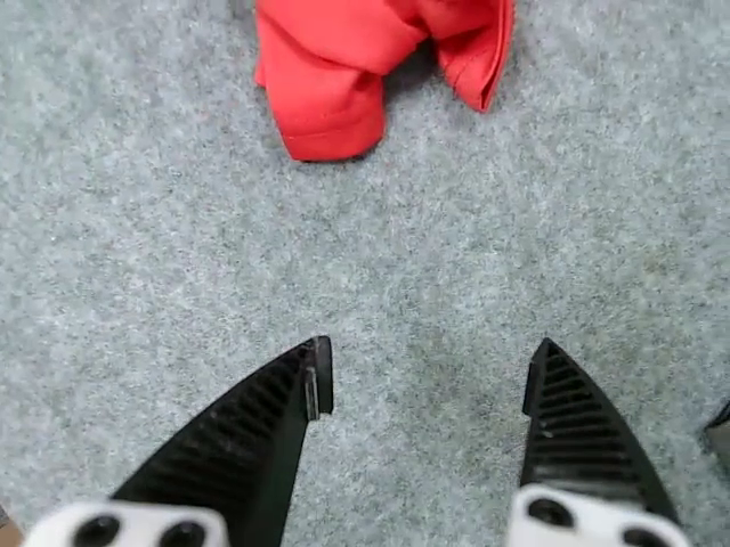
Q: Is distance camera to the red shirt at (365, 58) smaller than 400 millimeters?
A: yes
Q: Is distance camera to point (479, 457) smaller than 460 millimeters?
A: yes
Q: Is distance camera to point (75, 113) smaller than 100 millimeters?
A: no
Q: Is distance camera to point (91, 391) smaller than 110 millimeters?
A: no
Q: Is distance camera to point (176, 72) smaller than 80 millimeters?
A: no
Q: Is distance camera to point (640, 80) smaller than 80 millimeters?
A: no
